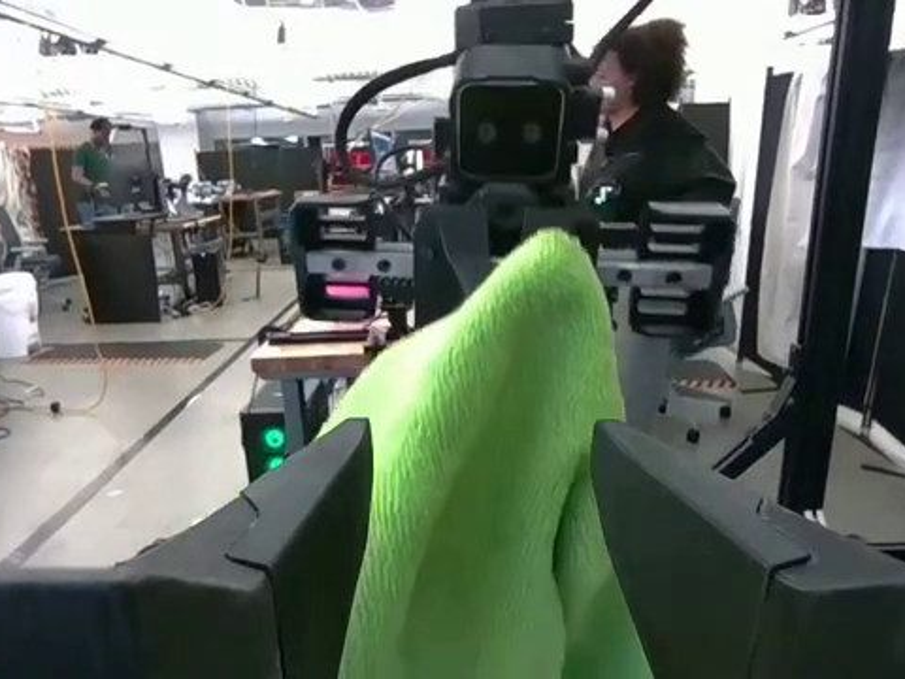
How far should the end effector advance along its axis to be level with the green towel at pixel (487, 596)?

About 0.013 m.

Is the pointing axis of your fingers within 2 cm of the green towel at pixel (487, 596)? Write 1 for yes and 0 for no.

0

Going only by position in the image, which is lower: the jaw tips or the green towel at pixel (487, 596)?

The green towel at pixel (487, 596).

